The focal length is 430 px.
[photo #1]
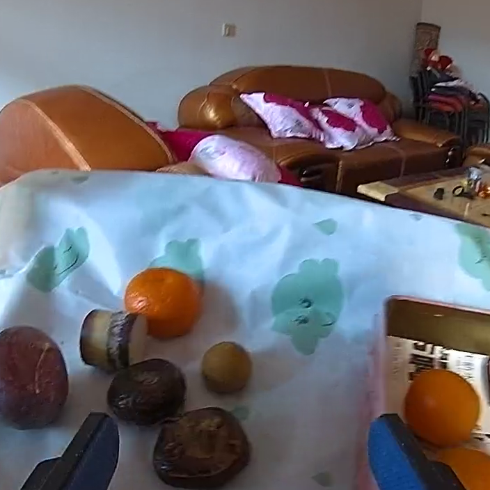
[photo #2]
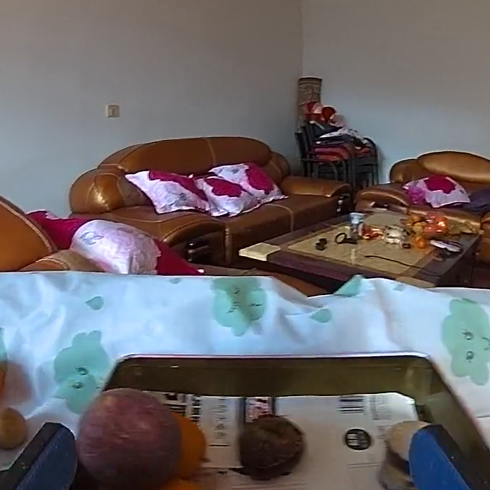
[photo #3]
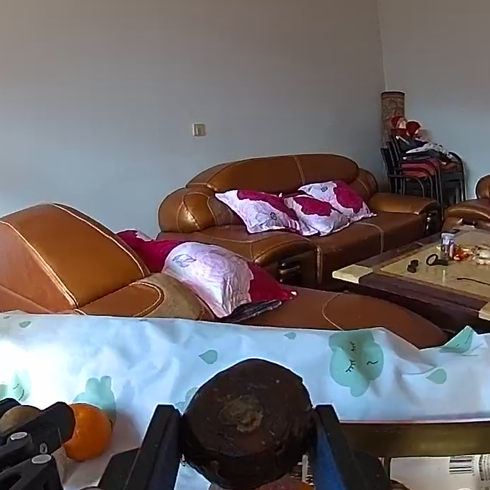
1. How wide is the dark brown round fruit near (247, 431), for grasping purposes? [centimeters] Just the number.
3.8
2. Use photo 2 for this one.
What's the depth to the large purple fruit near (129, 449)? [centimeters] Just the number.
16.5
